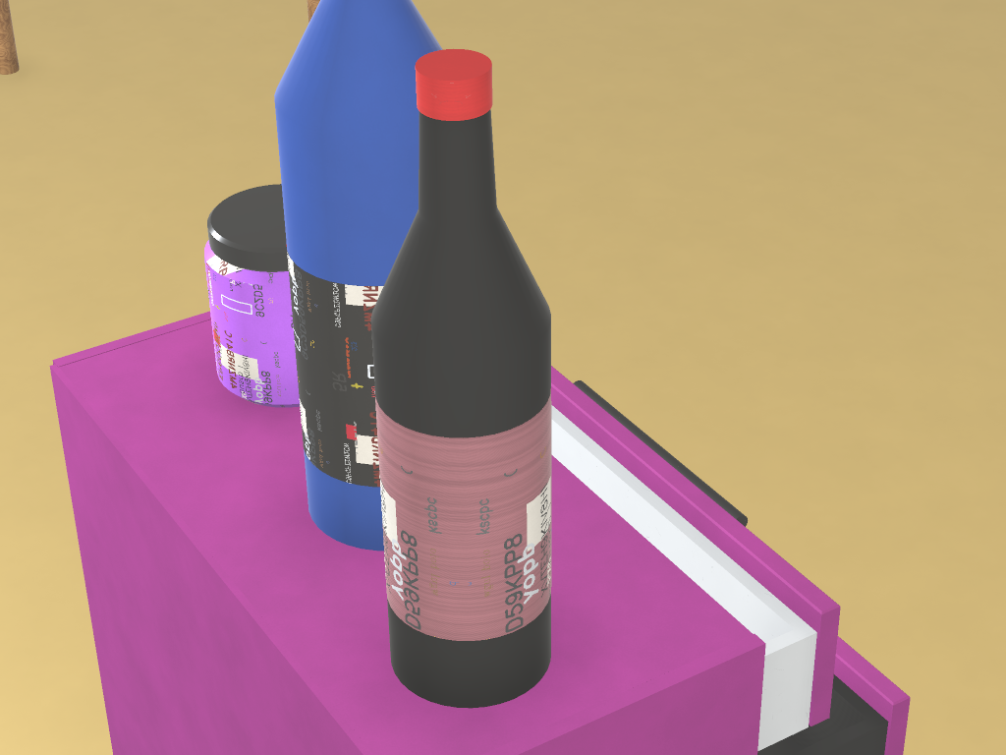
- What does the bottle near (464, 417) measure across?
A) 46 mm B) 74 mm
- B) 74 mm
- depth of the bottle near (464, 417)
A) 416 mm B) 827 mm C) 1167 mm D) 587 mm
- B) 827 mm
